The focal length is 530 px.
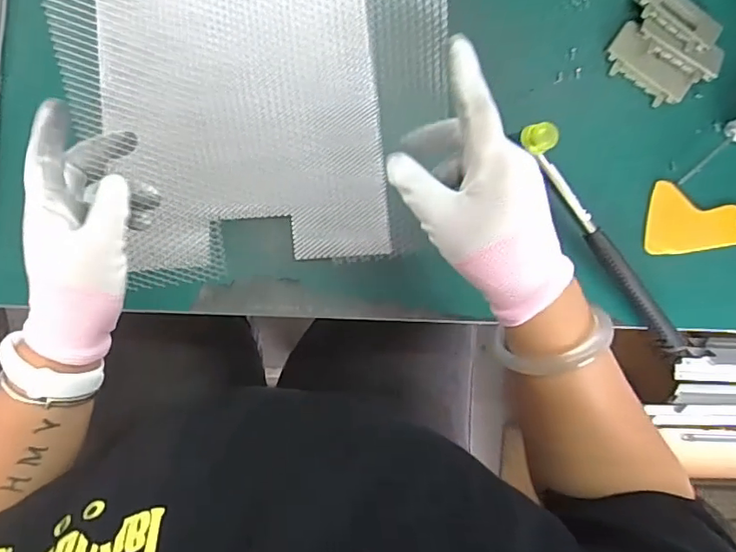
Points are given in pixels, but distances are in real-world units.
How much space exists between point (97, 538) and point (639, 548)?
0.909ft

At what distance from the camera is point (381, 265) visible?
491 mm

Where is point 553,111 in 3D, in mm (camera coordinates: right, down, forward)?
(179, -164, 555)

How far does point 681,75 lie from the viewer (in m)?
0.56

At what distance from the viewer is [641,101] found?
22.01 inches

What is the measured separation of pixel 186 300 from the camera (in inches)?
17.65

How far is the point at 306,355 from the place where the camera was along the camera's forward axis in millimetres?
692

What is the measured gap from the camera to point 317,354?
2.248ft

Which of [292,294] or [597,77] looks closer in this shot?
[292,294]

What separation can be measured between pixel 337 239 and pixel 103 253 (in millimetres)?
217

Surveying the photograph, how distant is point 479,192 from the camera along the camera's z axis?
0.34 metres

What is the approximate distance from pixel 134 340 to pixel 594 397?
0.45 metres

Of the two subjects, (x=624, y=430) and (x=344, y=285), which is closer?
(x=624, y=430)

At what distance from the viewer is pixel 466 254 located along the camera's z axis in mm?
352

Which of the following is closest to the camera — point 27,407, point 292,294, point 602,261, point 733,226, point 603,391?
point 27,407

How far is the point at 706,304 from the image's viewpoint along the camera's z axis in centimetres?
80.8

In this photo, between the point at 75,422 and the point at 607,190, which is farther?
the point at 607,190

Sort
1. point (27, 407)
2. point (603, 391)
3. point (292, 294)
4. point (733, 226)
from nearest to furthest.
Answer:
point (27, 407) < point (603, 391) < point (292, 294) < point (733, 226)

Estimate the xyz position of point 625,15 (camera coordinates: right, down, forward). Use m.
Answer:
(0.245, -0.255, 0.554)

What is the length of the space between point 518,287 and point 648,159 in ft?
0.99

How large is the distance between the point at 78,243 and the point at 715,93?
0.60 metres

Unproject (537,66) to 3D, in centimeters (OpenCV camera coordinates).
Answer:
(16.4, -20.8, 55.1)

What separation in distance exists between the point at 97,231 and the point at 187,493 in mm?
169
